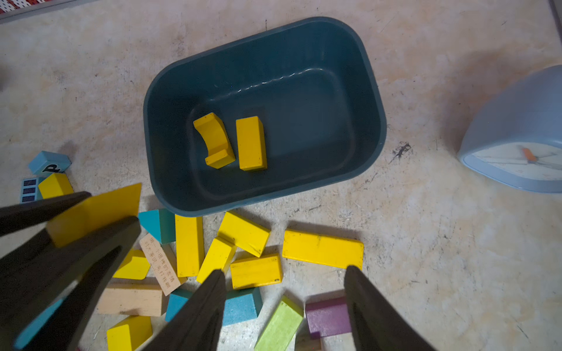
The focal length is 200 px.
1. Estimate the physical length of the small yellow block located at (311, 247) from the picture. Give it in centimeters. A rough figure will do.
9
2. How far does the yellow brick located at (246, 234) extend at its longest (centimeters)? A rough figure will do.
6
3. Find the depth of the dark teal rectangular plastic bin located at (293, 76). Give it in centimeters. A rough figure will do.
27
